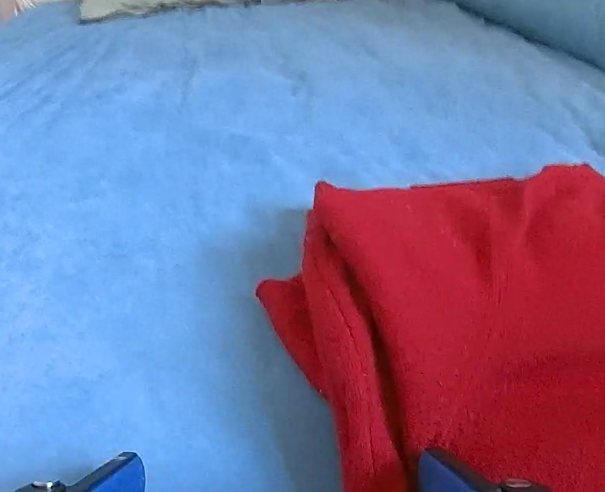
- depth from camera for the point at (330, 249)
Measure in centimeters.
- 19.5 cm
- What's the range from the camera to the point at (226, 124) (centimeters)?
- 35.4 cm
- in the picture how much farther away the point at (398, 210) is than the point at (18, 318)
Measure in centimeters.
- 3.8 cm
- For this image, is the camera closer to the point at (438, 478) or not, when compared with the point at (550, 230)? Answer yes or no.
- yes
